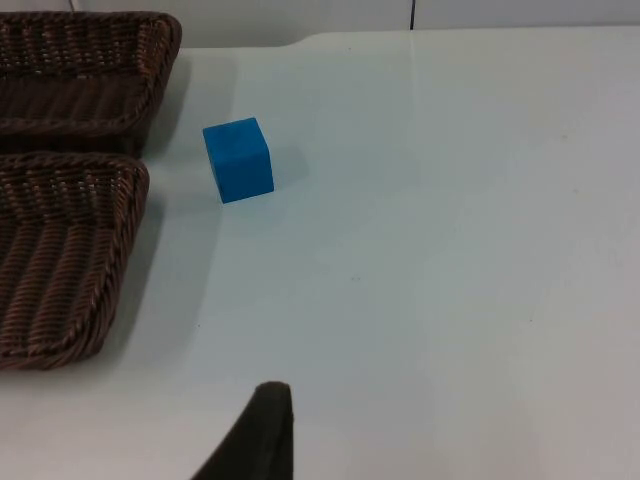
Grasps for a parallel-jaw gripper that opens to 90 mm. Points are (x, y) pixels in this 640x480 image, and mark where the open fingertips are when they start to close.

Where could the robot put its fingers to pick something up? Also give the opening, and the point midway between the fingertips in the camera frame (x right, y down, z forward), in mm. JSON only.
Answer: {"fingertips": [[201, 175], [277, 157]], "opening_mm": 71, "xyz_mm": [-71, -82, 551]}

